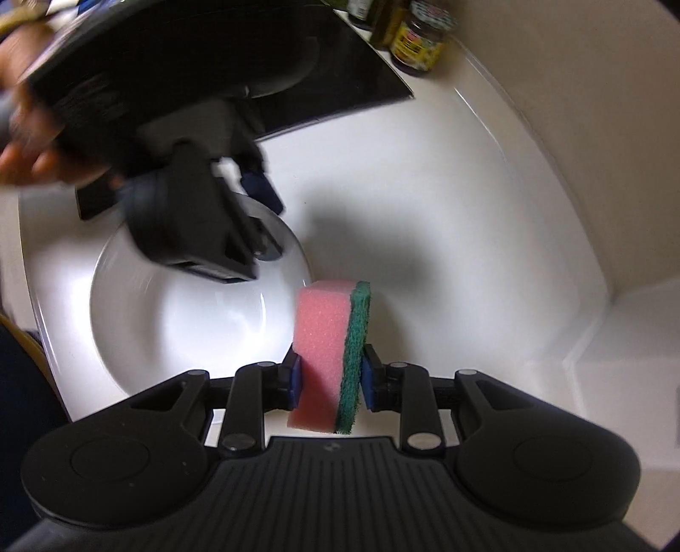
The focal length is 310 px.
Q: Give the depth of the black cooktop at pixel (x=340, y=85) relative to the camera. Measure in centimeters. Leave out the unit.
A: 33.1
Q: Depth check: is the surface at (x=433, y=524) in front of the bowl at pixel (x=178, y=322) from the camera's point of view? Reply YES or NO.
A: YES
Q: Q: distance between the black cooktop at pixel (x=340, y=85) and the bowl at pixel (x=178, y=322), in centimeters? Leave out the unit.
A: 31.1
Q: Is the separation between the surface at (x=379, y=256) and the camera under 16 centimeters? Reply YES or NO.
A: NO
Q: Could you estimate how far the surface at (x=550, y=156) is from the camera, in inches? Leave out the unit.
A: 12.4
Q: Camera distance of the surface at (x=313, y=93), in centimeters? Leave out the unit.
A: 31.9
